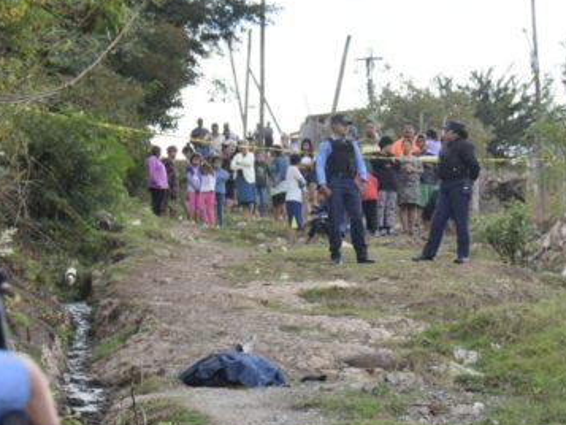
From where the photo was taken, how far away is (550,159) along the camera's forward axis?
19147 mm

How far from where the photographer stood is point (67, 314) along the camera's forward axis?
12.3 m

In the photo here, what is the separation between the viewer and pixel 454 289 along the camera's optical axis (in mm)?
12560

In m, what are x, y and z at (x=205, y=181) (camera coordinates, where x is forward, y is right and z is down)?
(22.77, -1.41, -0.56)

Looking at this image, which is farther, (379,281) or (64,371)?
(379,281)

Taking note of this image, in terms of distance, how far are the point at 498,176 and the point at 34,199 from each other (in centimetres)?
1591

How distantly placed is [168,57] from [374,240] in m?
9.93

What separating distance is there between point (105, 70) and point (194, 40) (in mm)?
12119

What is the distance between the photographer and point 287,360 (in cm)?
908

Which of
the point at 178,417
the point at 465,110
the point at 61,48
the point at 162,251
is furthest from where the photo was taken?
the point at 465,110

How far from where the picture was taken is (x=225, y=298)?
11.9m

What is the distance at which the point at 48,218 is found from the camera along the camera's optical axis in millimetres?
15439

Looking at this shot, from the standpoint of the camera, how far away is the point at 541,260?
17.1 m

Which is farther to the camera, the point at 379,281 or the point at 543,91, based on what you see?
the point at 543,91

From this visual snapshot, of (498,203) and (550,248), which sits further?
(498,203)

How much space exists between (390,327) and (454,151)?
417 cm

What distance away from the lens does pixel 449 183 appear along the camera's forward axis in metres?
14.6

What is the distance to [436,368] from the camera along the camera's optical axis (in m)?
8.77

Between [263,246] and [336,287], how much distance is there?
6928 millimetres

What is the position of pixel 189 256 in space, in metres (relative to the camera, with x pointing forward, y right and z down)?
(16.54, -1.23, 0.57)

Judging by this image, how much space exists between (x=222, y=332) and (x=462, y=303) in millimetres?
2878

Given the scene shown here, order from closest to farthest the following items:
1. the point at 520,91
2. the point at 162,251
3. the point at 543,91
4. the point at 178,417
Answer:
1. the point at 178,417
2. the point at 162,251
3. the point at 543,91
4. the point at 520,91

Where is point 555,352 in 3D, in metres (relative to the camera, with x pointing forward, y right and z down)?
(8.84, 1.90, 0.98)
